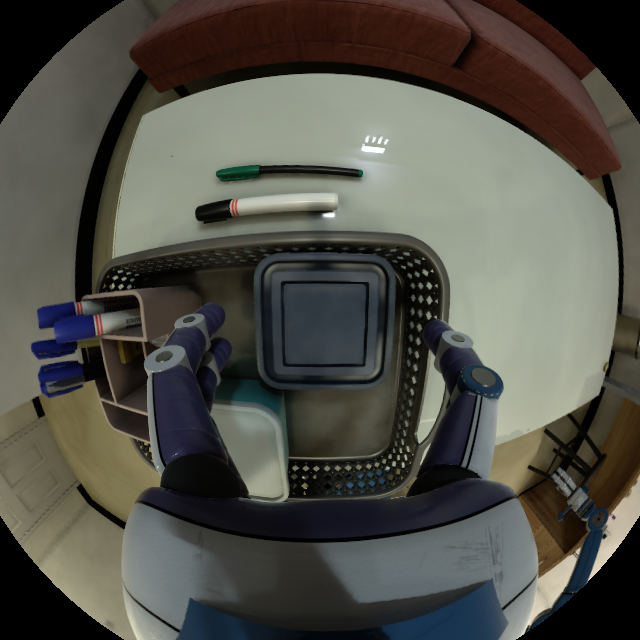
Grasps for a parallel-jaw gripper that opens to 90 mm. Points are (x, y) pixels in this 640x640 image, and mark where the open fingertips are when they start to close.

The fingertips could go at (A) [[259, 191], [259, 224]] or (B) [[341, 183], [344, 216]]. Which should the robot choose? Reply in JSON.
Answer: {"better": "A", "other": "slips"}

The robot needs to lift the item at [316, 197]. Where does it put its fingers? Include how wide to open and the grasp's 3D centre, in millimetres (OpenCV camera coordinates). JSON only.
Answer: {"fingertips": [[264, 190], [264, 225]], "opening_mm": 36, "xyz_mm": [-53, -106, 191]}

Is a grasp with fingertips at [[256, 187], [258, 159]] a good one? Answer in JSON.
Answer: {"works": true}

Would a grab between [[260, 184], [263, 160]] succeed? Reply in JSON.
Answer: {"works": true}

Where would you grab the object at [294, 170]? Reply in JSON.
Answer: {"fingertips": [[285, 184], [288, 159]]}

